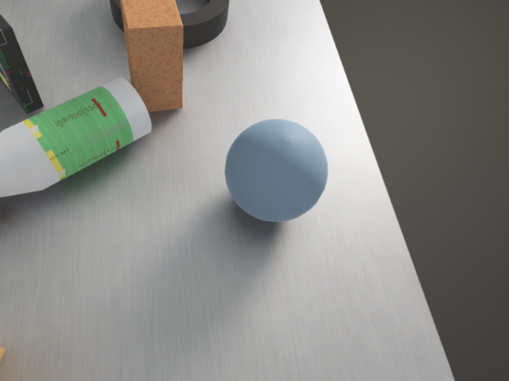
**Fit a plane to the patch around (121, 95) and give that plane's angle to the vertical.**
78°.

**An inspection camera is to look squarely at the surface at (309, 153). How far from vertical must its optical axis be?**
27°.

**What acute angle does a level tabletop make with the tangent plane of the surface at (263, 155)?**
30°.

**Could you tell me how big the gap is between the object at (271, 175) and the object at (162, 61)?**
66 mm.

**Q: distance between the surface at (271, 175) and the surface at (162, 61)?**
115 mm.

